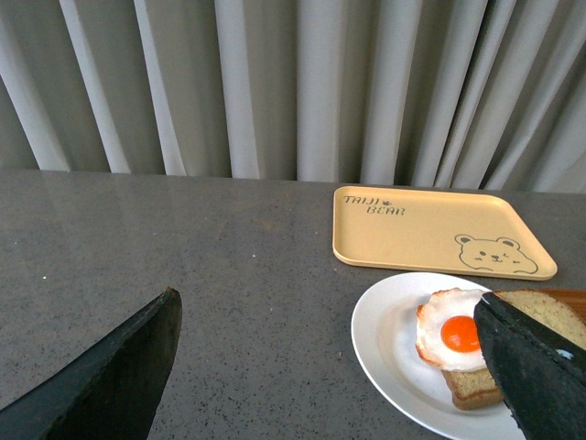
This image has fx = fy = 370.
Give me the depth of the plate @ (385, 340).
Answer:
About 38.2 centimetres.
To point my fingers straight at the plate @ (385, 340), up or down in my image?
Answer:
Down.
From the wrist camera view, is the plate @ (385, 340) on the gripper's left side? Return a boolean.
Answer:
False
